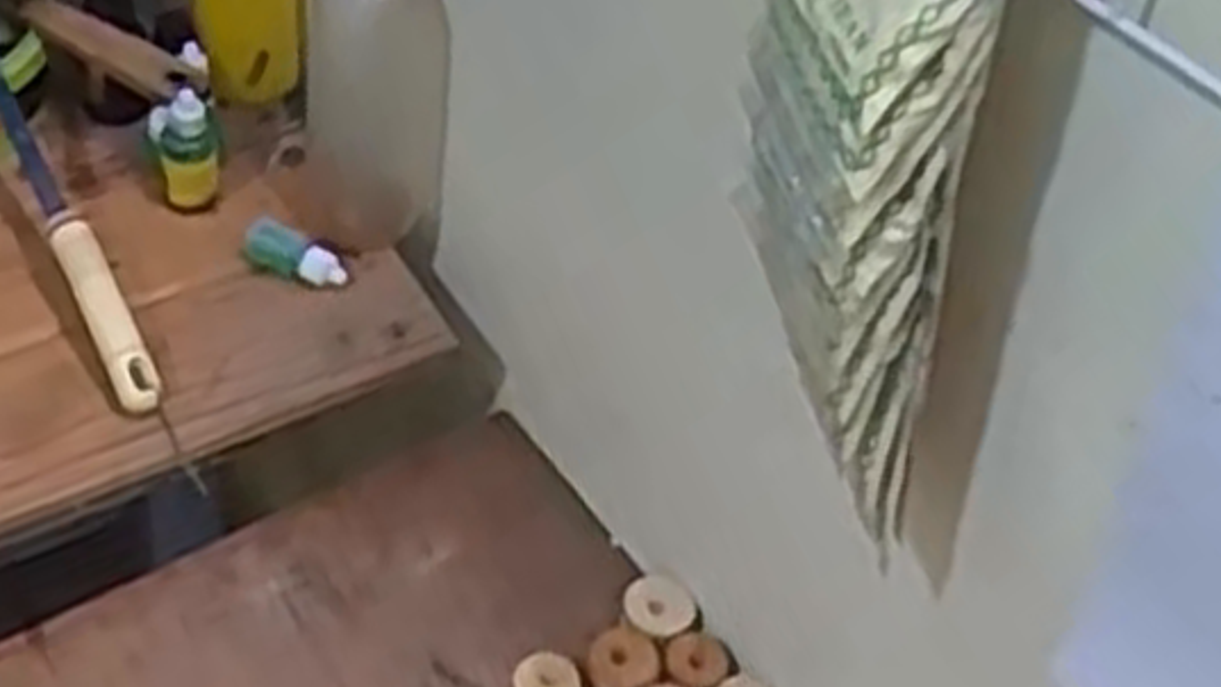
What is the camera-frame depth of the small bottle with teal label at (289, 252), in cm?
92.4
